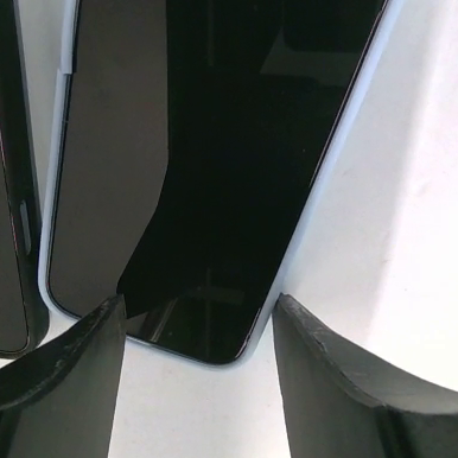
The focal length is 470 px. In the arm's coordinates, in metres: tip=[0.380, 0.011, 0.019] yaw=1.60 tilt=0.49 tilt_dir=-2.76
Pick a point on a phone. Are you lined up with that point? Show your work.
Phone: at (208, 81)
Where the gripper would land: (200, 303)
Gap right in the picture ≈ 0.003 m
Gap up in the picture ≈ 0.068 m
Picture right, in the arm's axes = (cos(yaw), sin(yaw)) = (cos(1.60), sin(1.60)) = (-0.029, 1.000)
Picture up, in the arm's axes = (-sin(yaw), cos(yaw)) = (-1.000, -0.029)
Move = gap right × picture right + gap up × picture up = 0.003 × (-0.029, 1.000) + 0.068 × (-1.000, -0.029) = (-0.068, 0.001) m
New position = tip + move = (0.380, 0.011) + (-0.068, 0.001) = (0.312, 0.012) m
Distance to move = √((-0.068)² + 0.001²) = 0.068 m
Lined up (within 0.02 m)? 0.068 ≥ 0.02, so no
